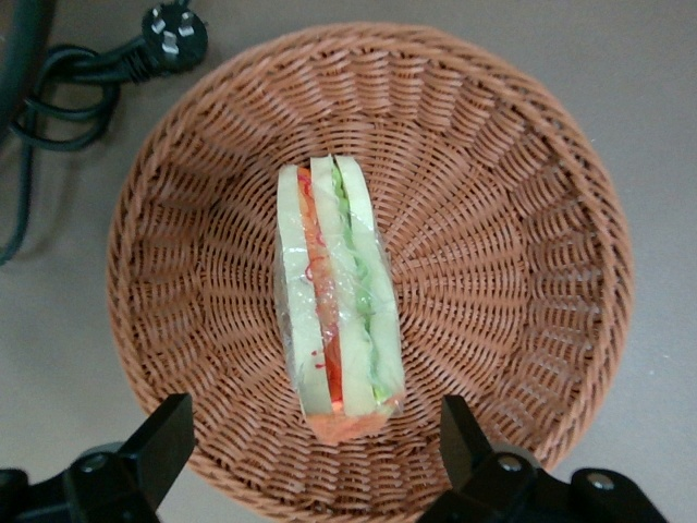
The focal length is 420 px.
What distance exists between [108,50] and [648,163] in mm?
358

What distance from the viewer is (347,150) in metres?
0.261

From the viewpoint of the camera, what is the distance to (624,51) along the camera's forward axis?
256 millimetres

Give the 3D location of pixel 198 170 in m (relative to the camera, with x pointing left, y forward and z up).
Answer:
(0.093, 0.255, 0.059)

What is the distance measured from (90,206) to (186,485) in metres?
0.220

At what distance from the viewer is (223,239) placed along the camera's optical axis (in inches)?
10.97

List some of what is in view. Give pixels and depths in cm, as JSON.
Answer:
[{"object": "black power plug", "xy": [169, 25], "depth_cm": 24.8}, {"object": "sandwich", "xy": [334, 300], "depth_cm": 19.0}]

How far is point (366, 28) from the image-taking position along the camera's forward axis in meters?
0.215

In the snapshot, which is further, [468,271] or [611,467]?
[611,467]

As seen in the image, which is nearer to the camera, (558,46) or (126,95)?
(558,46)

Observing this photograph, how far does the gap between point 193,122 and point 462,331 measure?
0.203 m

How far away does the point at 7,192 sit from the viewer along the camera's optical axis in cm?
29.8

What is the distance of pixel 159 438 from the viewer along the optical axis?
0.122 m

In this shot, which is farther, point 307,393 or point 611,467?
point 611,467

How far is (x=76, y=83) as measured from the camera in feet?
0.914

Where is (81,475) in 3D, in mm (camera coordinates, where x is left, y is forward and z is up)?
(65, 100, -50)

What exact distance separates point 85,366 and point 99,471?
0.254 meters

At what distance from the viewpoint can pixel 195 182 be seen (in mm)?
258
